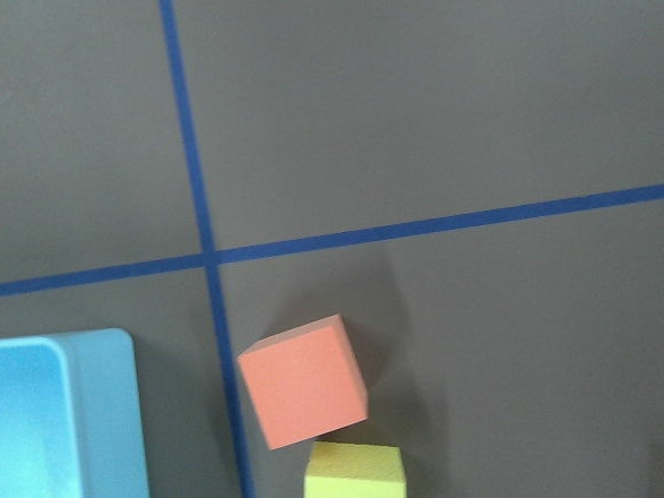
Operator: Distance of the point at (512, 460) from the lens? A rough figure will do.
Robot: approx. 364 mm
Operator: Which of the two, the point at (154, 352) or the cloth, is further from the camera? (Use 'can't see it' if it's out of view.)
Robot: can't see it
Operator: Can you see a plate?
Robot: no
Operator: At what distance from the camera does the orange cube appear? A rough figure will do. (Use 'can't see it' if it's out of view.)
Robot: approx. 316 mm
Operator: From the camera's point of view, is the point at (54, 186) more than 750 mm away?
Robot: no
